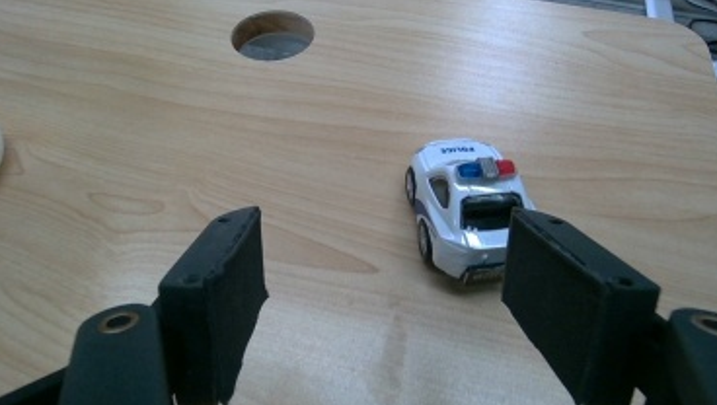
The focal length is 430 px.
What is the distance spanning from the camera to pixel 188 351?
6.9 cm

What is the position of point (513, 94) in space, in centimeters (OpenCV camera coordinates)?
(8.2, -5.7, 22.8)

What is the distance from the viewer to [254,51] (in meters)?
0.256

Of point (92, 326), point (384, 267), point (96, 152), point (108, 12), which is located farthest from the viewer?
point (108, 12)

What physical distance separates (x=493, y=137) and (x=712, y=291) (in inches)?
4.22

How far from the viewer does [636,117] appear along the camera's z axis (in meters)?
0.221

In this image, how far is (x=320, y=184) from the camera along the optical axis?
192 mm

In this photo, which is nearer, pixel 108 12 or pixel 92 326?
pixel 92 326

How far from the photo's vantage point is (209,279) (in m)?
0.069

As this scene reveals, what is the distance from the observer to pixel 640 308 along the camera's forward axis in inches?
2.68

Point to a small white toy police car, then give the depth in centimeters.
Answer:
(462, 209), 14.9 centimeters

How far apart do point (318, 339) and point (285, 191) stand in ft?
0.224

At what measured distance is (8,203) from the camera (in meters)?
0.182

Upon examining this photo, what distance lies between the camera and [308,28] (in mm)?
264

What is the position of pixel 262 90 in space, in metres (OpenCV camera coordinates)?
(-0.052, -0.060, 0.227)

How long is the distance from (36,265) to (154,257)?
48 millimetres

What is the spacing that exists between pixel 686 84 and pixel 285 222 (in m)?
0.229

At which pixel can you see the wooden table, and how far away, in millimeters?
(129, 125), 210 millimeters

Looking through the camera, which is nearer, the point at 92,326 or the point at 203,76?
the point at 92,326
